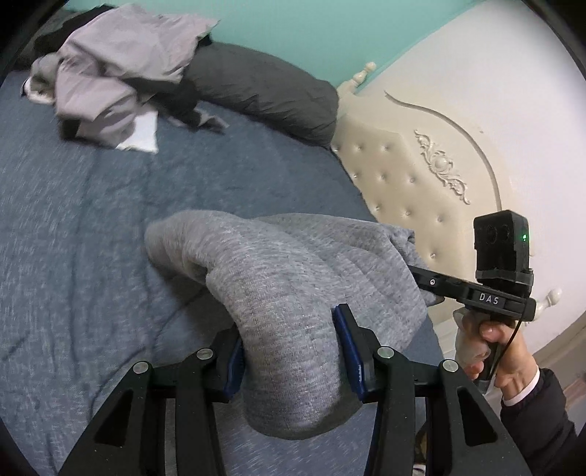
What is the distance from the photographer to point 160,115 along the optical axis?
0.415m

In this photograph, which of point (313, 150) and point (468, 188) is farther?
point (313, 150)

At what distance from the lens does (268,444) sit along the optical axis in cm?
22.0

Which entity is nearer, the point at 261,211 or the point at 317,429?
the point at 317,429

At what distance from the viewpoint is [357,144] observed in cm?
93.7

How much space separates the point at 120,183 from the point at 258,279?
0.351 m

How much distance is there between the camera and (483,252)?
20.5 cm

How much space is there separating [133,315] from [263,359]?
0.225 m

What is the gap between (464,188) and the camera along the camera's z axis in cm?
63.6

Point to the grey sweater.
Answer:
(293,264)

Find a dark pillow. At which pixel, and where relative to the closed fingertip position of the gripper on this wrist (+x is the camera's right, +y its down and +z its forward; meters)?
(264,91), offset (-0.104, -0.596, 0.515)

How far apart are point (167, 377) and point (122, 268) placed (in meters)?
0.242

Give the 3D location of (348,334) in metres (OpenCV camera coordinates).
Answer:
(0.023, 0.035, 0.089)

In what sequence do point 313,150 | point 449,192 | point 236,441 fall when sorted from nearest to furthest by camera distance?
point 236,441
point 449,192
point 313,150

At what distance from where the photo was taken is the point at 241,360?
0.273ft

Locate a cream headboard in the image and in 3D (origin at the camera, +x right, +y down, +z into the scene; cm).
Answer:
(396,175), at (41.8, -30.8, 82.1)

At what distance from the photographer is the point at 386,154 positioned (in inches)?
33.13

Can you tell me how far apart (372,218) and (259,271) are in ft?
2.815

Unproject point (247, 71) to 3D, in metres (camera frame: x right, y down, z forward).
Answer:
(-0.162, -0.620, 0.586)

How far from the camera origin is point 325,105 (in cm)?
79.2
